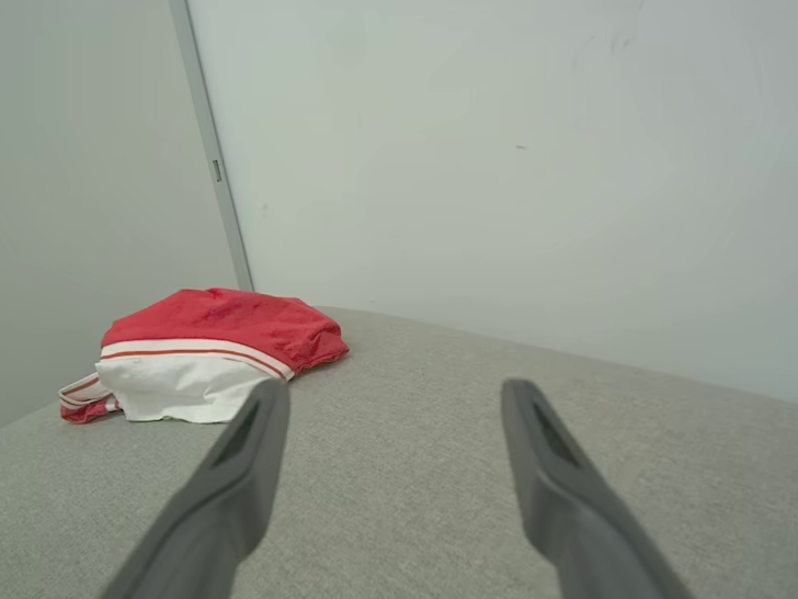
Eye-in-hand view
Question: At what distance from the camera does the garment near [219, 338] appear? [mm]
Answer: The depth is 445 millimeters.

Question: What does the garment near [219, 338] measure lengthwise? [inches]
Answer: It measures roughly 7.9 inches.

